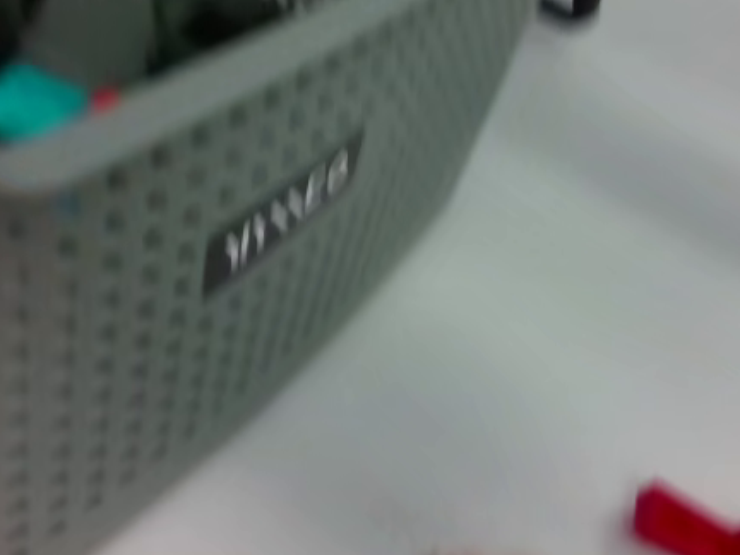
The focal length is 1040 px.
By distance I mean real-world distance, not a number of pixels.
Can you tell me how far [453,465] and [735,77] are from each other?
12.45 inches

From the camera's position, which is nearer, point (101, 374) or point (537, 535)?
point (101, 374)

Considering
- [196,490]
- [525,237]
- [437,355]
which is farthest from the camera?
[525,237]

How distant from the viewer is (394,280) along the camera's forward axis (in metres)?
0.375

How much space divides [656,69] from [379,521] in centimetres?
32.1

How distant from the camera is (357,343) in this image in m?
0.349

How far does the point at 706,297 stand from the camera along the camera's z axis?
410 millimetres

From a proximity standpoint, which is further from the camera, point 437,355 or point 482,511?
point 437,355

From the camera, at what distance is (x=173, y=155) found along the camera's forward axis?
184mm

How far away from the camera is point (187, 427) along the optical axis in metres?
0.263

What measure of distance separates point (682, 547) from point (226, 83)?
214 millimetres

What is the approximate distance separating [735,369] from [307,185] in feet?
0.696

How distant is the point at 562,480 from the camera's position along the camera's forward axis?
0.330 metres

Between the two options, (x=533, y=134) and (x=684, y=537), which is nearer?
(x=684, y=537)

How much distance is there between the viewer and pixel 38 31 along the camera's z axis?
1.423 ft

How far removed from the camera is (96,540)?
260 mm

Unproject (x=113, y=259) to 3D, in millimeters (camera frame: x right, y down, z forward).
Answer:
(-47, -3, 189)

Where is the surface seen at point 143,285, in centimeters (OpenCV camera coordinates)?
(-4.4, 0.2, 20.3)

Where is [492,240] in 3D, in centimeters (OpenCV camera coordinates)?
(4.7, -1.4, 40.3)

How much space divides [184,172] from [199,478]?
0.134m

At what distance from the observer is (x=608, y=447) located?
344 mm

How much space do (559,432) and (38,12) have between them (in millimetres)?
277

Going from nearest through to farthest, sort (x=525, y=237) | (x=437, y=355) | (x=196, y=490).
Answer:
(x=196, y=490), (x=437, y=355), (x=525, y=237)
